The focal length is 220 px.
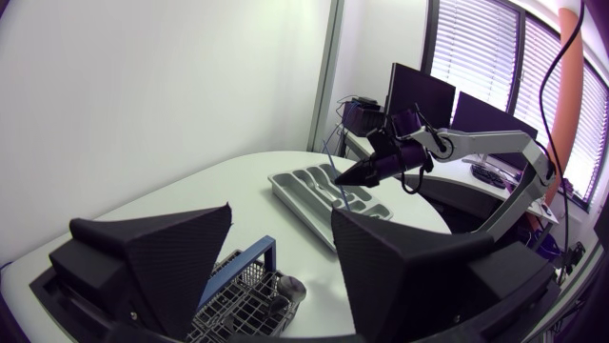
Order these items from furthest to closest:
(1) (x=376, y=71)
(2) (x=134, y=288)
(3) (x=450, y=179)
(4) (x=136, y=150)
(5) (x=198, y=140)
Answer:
(1) (x=376, y=71)
(3) (x=450, y=179)
(5) (x=198, y=140)
(4) (x=136, y=150)
(2) (x=134, y=288)

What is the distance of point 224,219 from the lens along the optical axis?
92 mm

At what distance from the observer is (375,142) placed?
397 mm

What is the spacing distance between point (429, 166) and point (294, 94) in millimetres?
961

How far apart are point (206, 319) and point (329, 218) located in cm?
46.0

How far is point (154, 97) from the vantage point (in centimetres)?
55.4

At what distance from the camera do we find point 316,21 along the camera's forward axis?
1131 mm

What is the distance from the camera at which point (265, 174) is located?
33.22 inches

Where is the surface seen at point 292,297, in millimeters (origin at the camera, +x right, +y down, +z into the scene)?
(-4, 188, 241)

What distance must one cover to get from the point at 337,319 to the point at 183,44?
86.3cm

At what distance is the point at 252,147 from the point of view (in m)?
1.062

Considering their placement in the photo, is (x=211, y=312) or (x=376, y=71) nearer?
(x=211, y=312)

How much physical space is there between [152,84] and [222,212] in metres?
0.647

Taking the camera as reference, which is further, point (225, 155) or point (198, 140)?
point (225, 155)

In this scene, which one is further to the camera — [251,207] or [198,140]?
[198,140]

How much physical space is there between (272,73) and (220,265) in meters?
0.896

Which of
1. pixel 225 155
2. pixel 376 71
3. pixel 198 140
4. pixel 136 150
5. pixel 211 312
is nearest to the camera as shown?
pixel 211 312

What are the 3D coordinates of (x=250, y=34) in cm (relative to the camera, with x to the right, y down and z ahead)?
(-18.7, -50.4, 78.8)

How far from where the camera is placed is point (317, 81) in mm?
1390

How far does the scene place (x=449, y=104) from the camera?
131.2 cm

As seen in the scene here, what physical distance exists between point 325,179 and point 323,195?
0.307ft

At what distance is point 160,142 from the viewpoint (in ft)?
2.052

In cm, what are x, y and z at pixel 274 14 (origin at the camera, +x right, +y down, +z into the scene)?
(-9.8, -65.0, 84.2)
